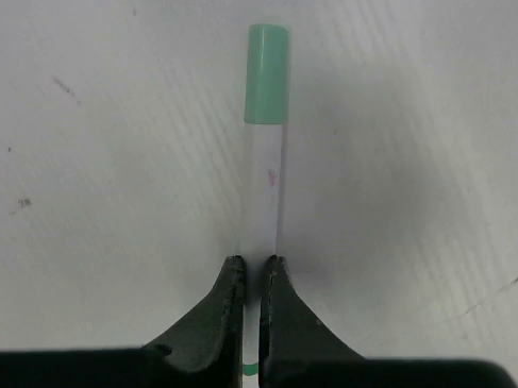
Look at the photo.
How long is it, the pale green pen cap? approx. 3.2 centimetres
Estimate the pale green pen cap's real width, not how big it looks in the image. approx. 1.3 centimetres
Give the depth of the thin white pen relative to the camera. approx. 14.3 centimetres
